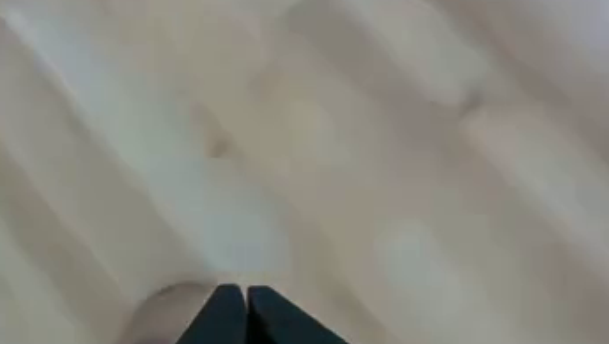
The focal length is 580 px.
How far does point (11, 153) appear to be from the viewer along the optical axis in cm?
28.2

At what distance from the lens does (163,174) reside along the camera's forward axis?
0.917ft

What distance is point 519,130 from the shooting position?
0.281 metres

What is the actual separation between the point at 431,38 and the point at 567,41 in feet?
0.192

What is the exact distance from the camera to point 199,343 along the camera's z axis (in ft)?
0.255

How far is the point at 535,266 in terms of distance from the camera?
272 millimetres

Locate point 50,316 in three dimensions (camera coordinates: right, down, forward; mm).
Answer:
(-128, 73, 270)

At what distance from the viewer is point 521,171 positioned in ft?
0.912

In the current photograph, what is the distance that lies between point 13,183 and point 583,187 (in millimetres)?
271

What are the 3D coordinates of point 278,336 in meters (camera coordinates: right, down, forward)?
(-0.004, 0.024, 0.083)

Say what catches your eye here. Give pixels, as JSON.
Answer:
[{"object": "pink holder", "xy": [161, 337]}]

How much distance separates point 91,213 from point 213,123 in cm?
7.6

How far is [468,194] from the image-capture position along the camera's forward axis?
0.277 metres

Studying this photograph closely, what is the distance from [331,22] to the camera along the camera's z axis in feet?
0.950

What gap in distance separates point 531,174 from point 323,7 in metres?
0.123
